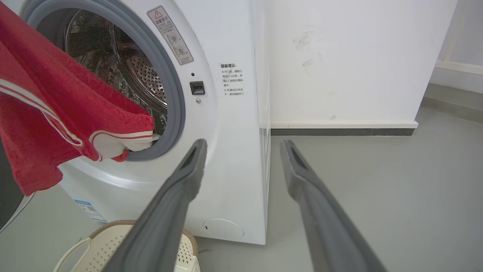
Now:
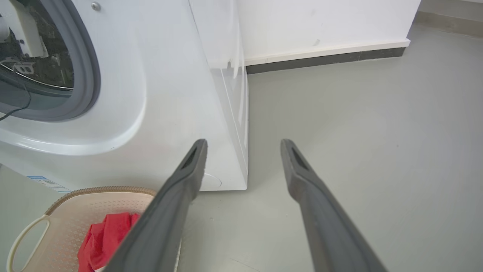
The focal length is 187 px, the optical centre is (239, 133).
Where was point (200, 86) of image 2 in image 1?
[251, 154]
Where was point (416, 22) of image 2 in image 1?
[424, 106]
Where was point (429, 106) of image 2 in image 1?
[438, 185]
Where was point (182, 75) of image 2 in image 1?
[240, 146]
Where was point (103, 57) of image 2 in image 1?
[188, 126]
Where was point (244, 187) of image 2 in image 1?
[263, 242]
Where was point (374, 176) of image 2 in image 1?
[387, 247]
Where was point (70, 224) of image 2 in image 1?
[103, 251]
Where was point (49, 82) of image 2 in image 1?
hidden
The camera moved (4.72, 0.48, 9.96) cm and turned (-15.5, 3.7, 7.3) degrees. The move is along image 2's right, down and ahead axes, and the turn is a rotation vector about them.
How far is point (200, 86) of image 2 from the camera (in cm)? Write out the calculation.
In image 1: (251, 154)
Lens distortion: small
With the camera's turn undone = (251, 154) rotated by (15.5, -3.7, -7.3) degrees = (238, 102)
Parallax in x = 238 − 200 = 38 px
Pixels from centre = 238 − 239 = -1 px
Depth = (focal length × move right − pixels from centre × move ahead) ÷ parallax = (187 × 4.72 − (-1) × 9.96) ÷ 38 = (882.64 − (-9.96)) ÷ 38 = 892.6 ÷ 38 = 23.5 cm
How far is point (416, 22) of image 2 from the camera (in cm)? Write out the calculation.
In image 1: (424, 106)
Lens distortion: too large to triangulate
Depth ≈ 91.3 cm
